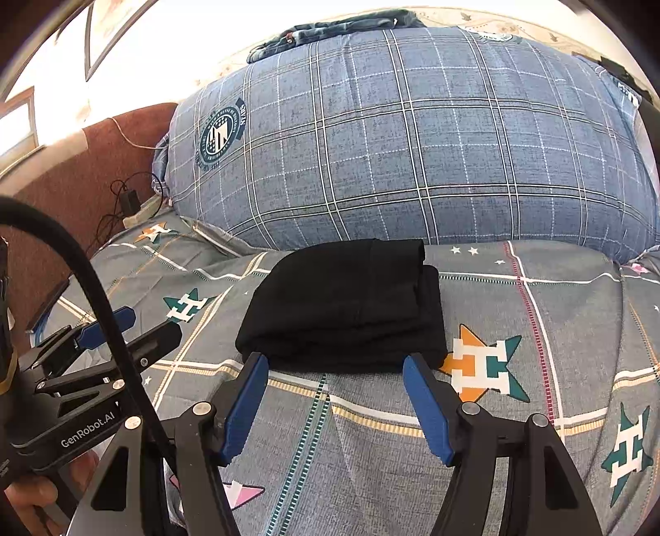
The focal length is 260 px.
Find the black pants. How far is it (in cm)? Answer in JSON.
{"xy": [346, 305], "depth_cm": 22.0}
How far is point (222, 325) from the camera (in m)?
0.339
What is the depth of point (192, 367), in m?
0.285
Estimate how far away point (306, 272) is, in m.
0.274
